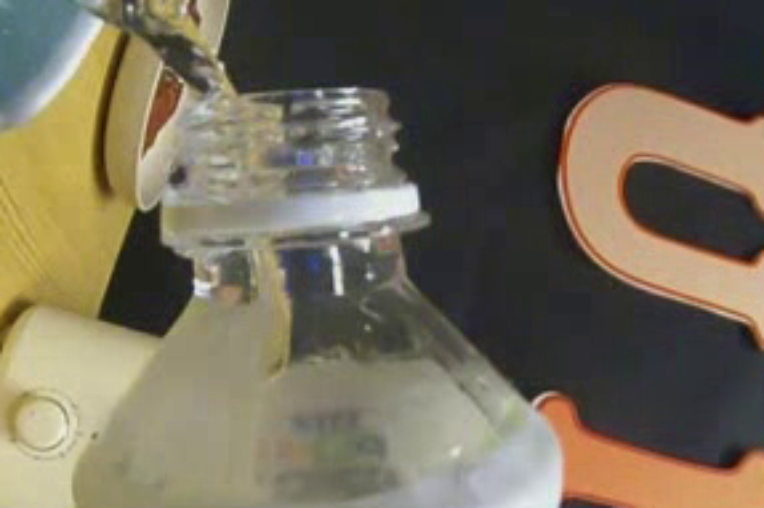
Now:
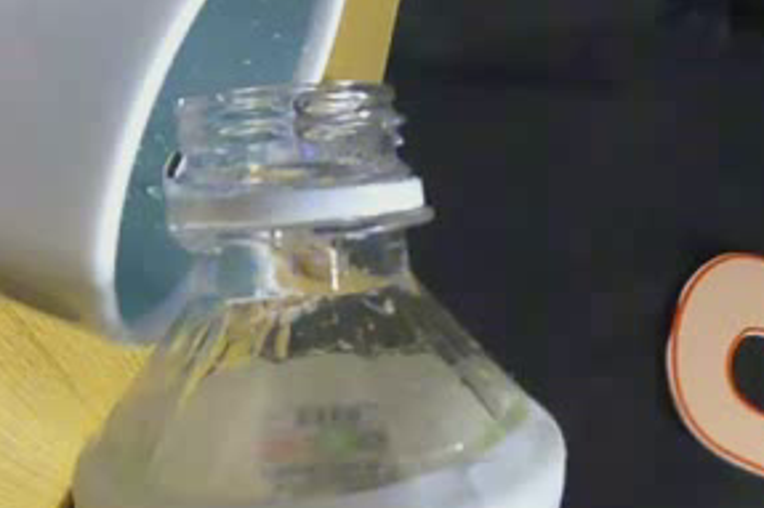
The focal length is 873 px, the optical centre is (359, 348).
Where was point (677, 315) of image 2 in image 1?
[563, 145]
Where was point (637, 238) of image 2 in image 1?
[513, 75]
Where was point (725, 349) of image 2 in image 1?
[615, 175]
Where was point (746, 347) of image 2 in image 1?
[636, 172]
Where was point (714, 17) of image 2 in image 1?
out of view
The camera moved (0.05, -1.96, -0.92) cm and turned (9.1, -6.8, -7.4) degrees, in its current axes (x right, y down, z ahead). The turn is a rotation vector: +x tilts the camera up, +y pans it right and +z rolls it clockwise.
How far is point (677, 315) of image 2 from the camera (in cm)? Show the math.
In image 1: (563, 145)
Lens distortion: too large to triangulate
Depth ≈ 81.9 cm
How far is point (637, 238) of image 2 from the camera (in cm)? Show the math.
In image 1: (513, 75)
Lens distortion: too large to triangulate
Depth ≈ 84.6 cm
